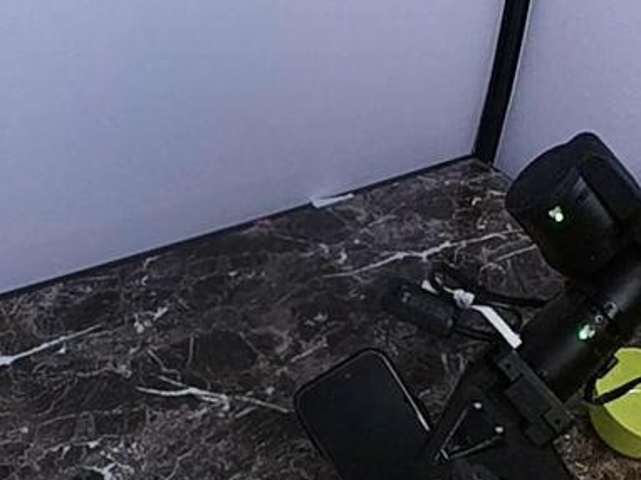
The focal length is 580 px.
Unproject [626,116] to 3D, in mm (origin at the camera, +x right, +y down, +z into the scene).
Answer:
(456, -172, 758)

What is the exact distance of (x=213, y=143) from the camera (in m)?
0.636

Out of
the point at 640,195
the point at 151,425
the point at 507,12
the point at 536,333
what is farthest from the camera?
the point at 507,12

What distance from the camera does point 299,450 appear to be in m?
0.438

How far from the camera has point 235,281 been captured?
1.977 ft

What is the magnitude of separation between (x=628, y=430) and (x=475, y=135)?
0.639 m

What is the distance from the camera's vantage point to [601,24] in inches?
29.29

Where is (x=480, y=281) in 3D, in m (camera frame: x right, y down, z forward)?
(0.184, 0.048, 0.645)

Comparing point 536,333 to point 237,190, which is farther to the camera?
point 237,190

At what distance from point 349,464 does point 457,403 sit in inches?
3.55

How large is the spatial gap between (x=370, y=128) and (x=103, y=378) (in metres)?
0.489

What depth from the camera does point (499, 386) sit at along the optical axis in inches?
12.91

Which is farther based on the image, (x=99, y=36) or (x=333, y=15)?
(x=333, y=15)

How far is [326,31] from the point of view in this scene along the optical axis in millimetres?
652

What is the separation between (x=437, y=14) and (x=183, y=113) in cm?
39.4

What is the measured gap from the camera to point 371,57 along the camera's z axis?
2.355 feet

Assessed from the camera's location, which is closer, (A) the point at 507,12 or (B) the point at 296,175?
(B) the point at 296,175

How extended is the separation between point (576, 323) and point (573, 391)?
4.3cm

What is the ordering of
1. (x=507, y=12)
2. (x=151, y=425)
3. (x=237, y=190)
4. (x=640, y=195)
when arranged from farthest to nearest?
(x=507, y=12) > (x=237, y=190) > (x=151, y=425) > (x=640, y=195)

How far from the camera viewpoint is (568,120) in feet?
2.777

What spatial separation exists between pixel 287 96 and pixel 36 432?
18.03 inches

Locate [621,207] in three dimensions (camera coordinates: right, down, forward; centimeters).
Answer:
(17.1, -1.6, 29.6)

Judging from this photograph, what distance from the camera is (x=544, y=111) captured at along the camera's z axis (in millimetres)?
877
